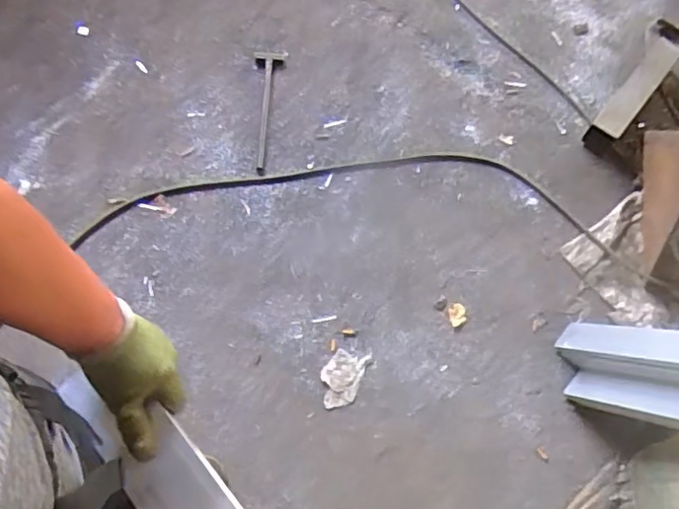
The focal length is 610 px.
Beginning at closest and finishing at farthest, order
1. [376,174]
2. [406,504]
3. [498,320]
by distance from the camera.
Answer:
1. [406,504]
2. [498,320]
3. [376,174]

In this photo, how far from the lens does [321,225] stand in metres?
1.50

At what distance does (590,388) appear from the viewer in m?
1.28

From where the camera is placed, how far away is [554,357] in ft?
4.42

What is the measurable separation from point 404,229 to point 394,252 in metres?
0.06

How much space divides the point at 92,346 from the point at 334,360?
83.1cm

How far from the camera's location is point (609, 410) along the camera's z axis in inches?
48.37

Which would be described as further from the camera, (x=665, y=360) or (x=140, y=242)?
(x=140, y=242)

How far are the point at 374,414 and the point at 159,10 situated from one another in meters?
1.23

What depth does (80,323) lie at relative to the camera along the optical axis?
1.875 feet

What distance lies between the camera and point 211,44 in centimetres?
165.9

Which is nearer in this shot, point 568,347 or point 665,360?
point 665,360

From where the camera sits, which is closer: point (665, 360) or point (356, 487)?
point (665, 360)

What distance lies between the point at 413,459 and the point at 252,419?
0.36 meters

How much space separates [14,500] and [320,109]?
129.1 cm

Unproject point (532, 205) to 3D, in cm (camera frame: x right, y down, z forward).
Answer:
(46.8, -11.8, 146.9)

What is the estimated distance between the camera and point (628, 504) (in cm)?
123.9

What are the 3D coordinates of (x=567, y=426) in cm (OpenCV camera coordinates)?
(49.3, 37.2, 130.8)

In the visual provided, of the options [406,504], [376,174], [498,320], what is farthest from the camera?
[376,174]

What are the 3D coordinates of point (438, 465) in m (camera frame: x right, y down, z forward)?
(0.212, 0.450, 1.295)

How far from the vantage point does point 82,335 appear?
57.7 cm

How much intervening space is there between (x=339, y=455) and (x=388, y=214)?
0.58 m

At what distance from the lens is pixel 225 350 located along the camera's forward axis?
1389 millimetres
